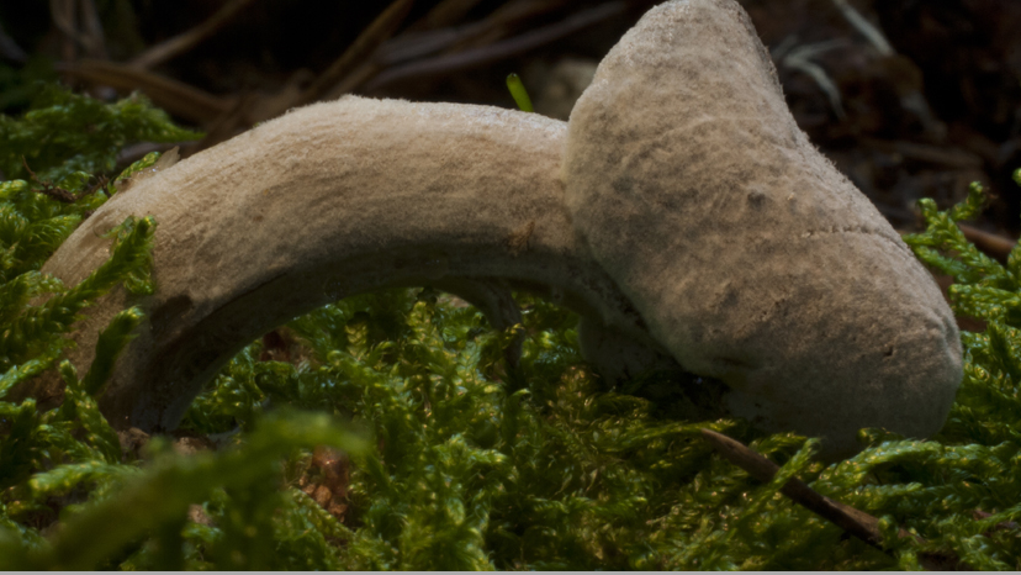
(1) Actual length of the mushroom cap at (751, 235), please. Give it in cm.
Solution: approximately 4.2 centimeters
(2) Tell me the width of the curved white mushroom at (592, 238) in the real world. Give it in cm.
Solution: approximately 3.2 centimeters
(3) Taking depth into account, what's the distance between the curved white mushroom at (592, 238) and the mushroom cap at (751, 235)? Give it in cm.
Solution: approximately 1.4 centimeters
